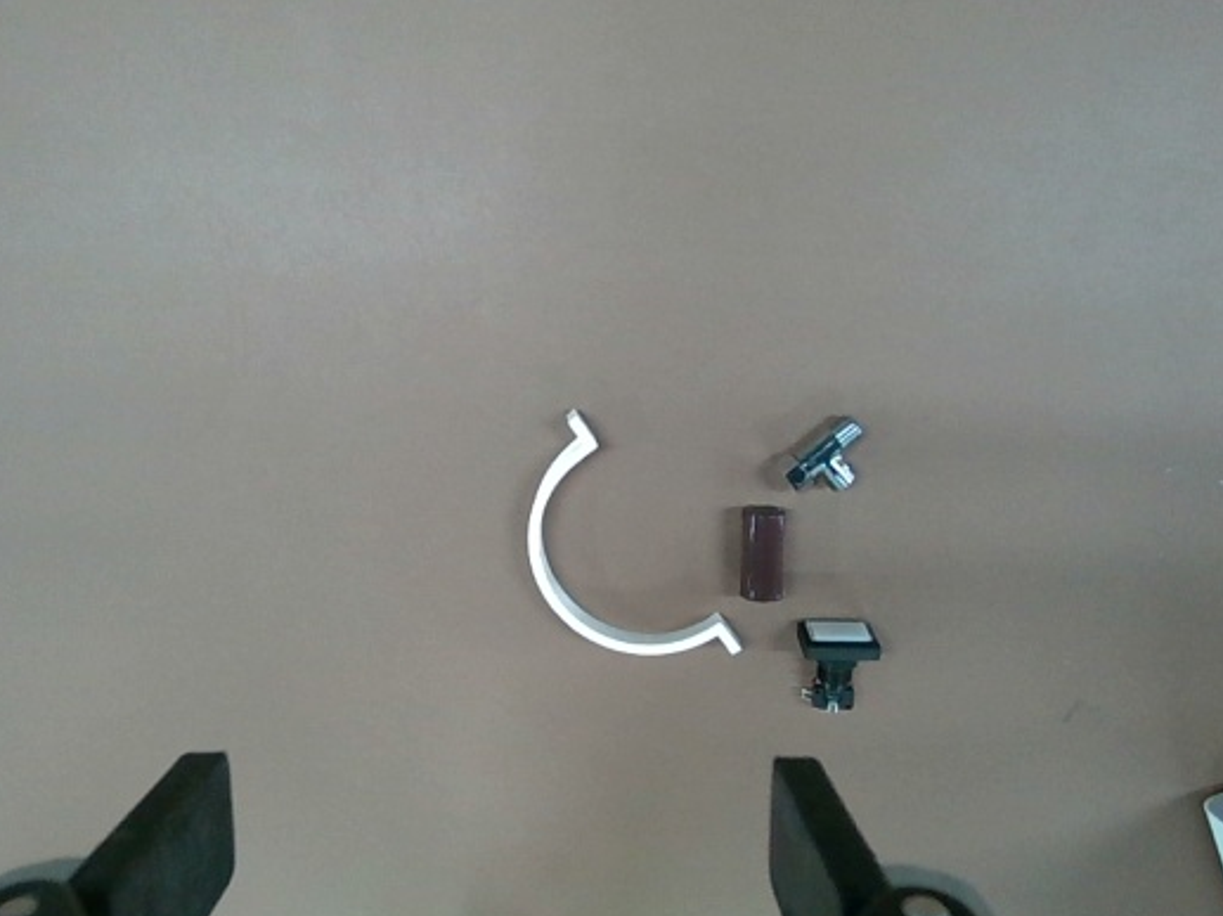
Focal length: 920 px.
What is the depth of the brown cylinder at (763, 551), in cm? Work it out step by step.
Actual span ≈ 6.3 cm
Edge pixels: (762, 600), (764, 508)
Span in the image = sqrt((764 - 762)^2 + (600 - 508)^2) = 92 px
Distance from the camera = focal length * actual span / span in the image = 920 * 6.3 / 92 = 63.0 cm
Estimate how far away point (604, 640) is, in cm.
63.7
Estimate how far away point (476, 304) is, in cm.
62.4
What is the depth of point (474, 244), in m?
0.62
